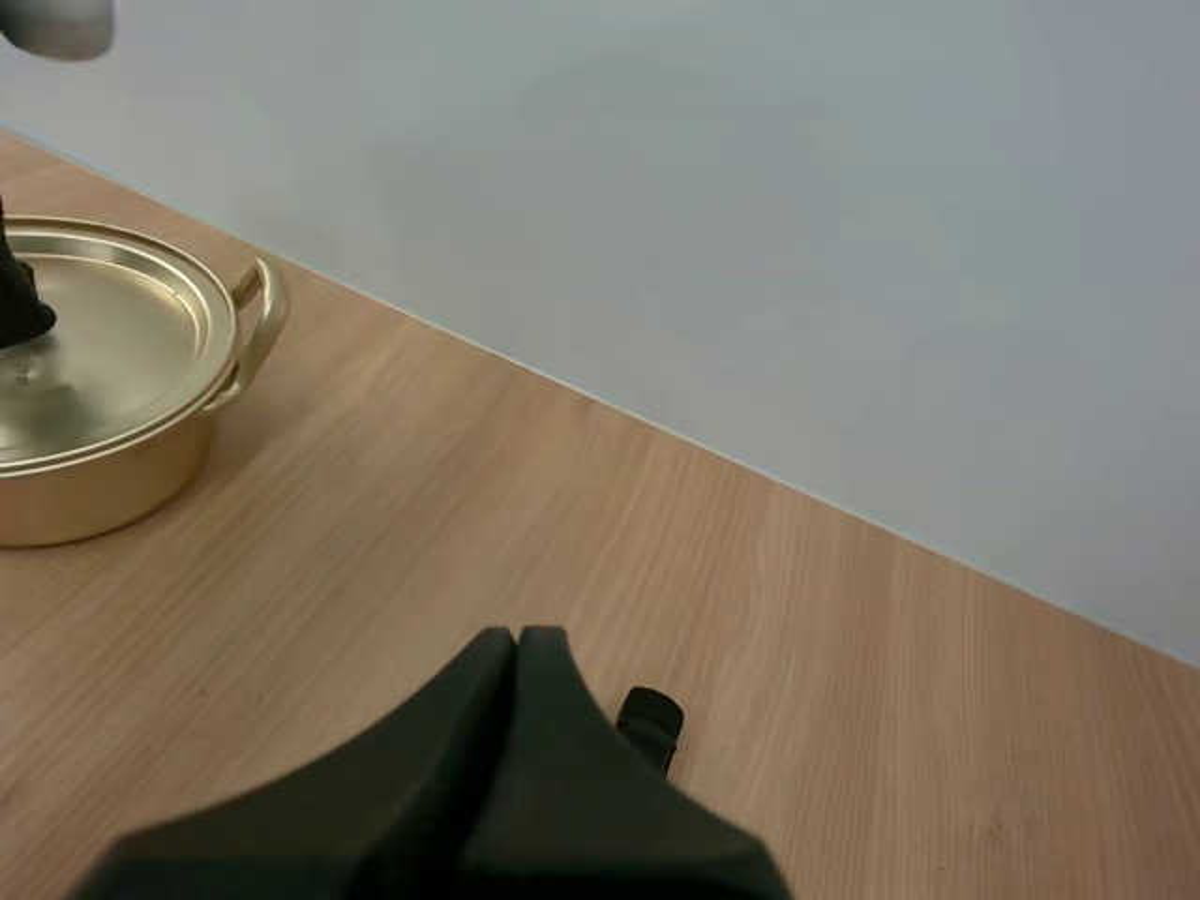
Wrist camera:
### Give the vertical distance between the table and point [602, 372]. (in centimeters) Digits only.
2.0

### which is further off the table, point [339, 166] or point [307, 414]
point [339, 166]

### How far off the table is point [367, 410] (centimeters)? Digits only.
0.0

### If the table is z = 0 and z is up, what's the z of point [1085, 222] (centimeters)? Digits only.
20.7

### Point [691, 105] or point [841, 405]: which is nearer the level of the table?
point [841, 405]

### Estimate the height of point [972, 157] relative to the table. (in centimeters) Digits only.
21.4

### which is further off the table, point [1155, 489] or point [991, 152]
point [991, 152]

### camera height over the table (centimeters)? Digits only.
30.2

